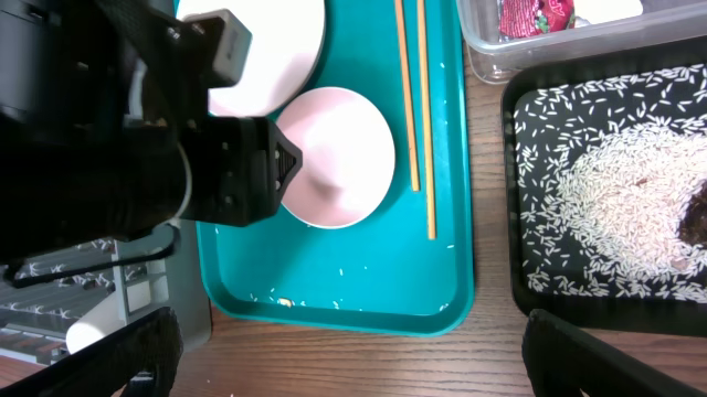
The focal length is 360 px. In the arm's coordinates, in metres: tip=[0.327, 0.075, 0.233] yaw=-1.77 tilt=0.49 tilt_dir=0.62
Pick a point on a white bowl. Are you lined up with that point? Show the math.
White bowl: at (333, 122)
Going straight down, the gripper lands at: (450, 213)
Offset right in the image ≈ -0.109 m
Offset up in the image ≈ 0.080 m
Image right, in the arm's axes = (cos(yaw), sin(yaw)) = (cos(-1.77), sin(-1.77)) = (-0.198, -0.980)
Image up, in the arm's axes = (-sin(yaw), cos(yaw)) = (0.980, -0.198)
Move = offset right · image right + offset up · image up = -0.109 · (-0.198, -0.980) + 0.080 · (0.980, -0.198) = (0.100, 0.091) m
New position = tip + move = (0.327, 0.075) + (0.100, 0.091) = (0.427, 0.166) m
Length of the move = √(0.100² + 0.091²) = 0.135 m
Lined up (within 0.02 m)? 0.135 ≥ 0.02, so no
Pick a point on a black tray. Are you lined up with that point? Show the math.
Black tray: at (676, 318)
Going straight down, the gripper lands at: (450, 213)
Offset right in the image ≈ 0.162 m
Offset up in the image ≈ -0.067 m
Image right, in the arm's axes = (cos(yaw), sin(yaw)) = (cos(-1.77), sin(-1.77)) = (-0.198, -0.980)
Image up, in the arm's axes = (-sin(yaw), cos(yaw)) = (0.980, -0.198)
Move = offset right · image right + offset up · image up = 0.162 · (-0.198, -0.980) + (-0.067) · (0.980, -0.198) = (-0.098, -0.145) m
New position = tip + move = (0.327, 0.075) + (-0.098, -0.145) = (0.229, -0.070) m
Length of the move = √((-0.098)² + (-0.145)²) = 0.175 m
Lined up (within 0.02 m)? 0.175 ≥ 0.02, so no
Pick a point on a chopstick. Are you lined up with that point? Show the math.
Chopstick: at (401, 42)
Going straight down, the gripper lands at: (450, 213)
Offset right in the image ≈ -0.045 m
Offset up in the image ≈ 0.149 m
Image right, in the arm's axes = (cos(yaw), sin(yaw)) = (cos(-1.77), sin(-1.77)) = (-0.198, -0.980)
Image up, in the arm's axes = (-sin(yaw), cos(yaw)) = (0.980, -0.198)
Move = offset right · image right + offset up · image up = -0.045 · (-0.198, -0.980) + 0.149 · (0.980, -0.198) = (0.155, 0.015) m
New position = tip + move = (0.327, 0.075) + (0.155, 0.015) = (0.482, 0.090) m
Length of the move = √(0.155² + 0.015²) = 0.156 m
Lined up (within 0.02 m)? 0.156 ≥ 0.02, so no
